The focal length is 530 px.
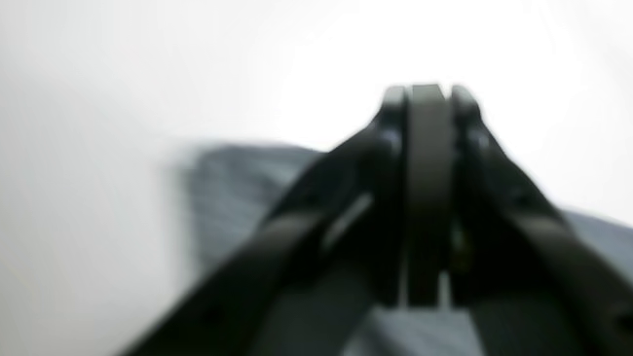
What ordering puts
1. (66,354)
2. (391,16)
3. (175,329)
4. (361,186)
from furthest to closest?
(391,16) > (66,354) > (361,186) > (175,329)

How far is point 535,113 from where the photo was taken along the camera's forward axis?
0.857 ft

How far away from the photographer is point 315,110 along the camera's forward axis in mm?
244

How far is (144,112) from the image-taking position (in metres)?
0.234

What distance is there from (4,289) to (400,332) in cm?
14.2

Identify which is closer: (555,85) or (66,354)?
(66,354)

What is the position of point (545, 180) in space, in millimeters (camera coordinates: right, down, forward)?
(114, 2, 248)

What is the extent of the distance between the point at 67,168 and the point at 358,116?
11.8 cm

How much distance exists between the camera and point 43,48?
0.237 m

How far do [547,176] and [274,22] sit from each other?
0.503 feet

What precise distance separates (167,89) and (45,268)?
3.22 inches

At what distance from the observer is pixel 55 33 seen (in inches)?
9.44

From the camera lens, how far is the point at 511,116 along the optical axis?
259mm

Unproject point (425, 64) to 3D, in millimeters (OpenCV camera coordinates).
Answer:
(55, -57, 260)

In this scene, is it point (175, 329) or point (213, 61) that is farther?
point (213, 61)

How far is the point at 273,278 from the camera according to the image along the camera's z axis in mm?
70

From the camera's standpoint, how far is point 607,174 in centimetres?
25.5

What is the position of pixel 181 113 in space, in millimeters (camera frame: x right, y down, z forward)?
(-55, -28, 236)

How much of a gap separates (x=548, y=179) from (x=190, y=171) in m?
0.166

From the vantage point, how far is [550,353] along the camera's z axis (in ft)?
0.216

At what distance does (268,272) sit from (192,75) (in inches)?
7.31

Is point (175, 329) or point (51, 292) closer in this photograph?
point (175, 329)

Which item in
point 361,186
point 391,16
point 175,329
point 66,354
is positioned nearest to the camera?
point 175,329
